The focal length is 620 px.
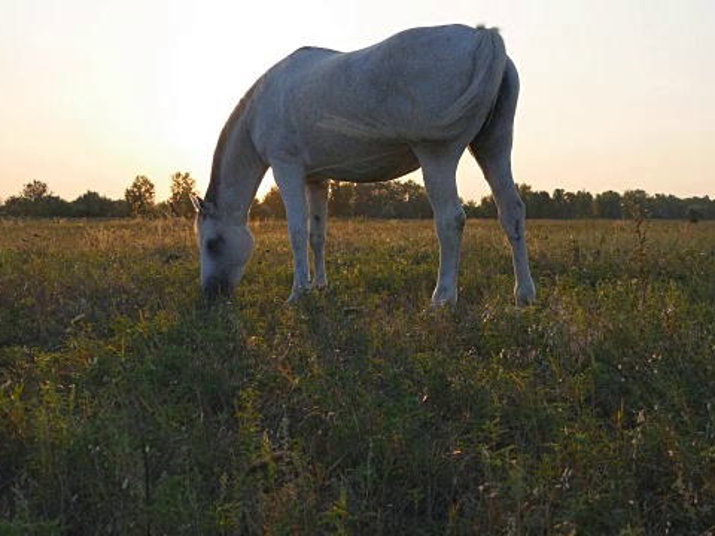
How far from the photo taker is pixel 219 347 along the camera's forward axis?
380cm

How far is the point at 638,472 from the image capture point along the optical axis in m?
2.24

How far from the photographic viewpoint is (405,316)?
4.73 metres

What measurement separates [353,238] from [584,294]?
6.86m

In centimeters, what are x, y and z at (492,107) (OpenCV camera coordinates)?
(110, -131, 512)

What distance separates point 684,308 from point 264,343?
2.95 m

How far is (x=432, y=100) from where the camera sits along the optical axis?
4.80 meters

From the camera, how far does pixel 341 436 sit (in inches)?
98.4

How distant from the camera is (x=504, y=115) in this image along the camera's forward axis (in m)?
5.42

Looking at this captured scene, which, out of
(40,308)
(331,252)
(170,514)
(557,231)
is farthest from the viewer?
(557,231)

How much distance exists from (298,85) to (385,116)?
3.76 feet

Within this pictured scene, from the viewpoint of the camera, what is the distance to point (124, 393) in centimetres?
297

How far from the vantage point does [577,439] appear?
2322 millimetres

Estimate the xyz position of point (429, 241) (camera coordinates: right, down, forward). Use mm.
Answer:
(1307, -475, 11375)

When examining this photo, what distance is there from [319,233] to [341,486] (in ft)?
15.5

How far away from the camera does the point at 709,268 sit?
6896 mm

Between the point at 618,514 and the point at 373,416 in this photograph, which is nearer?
the point at 618,514

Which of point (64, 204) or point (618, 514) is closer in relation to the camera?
point (618, 514)

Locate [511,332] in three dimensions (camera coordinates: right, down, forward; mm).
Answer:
(983, 414, 4023)

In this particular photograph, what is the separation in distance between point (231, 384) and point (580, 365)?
185 centimetres

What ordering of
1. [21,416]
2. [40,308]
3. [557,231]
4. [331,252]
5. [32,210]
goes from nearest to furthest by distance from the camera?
[21,416], [40,308], [331,252], [557,231], [32,210]

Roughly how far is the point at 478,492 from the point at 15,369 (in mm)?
2666

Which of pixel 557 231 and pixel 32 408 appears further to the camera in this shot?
pixel 557 231
